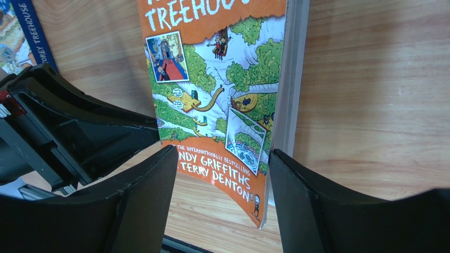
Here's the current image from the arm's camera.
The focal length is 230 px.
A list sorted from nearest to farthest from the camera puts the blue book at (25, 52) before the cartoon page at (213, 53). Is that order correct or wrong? wrong
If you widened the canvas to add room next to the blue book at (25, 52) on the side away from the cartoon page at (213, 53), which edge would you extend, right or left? left
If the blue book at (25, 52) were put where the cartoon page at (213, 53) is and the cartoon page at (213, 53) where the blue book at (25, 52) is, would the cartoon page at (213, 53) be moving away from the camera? yes
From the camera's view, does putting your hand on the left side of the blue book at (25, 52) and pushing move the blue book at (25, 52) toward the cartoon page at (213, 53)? yes
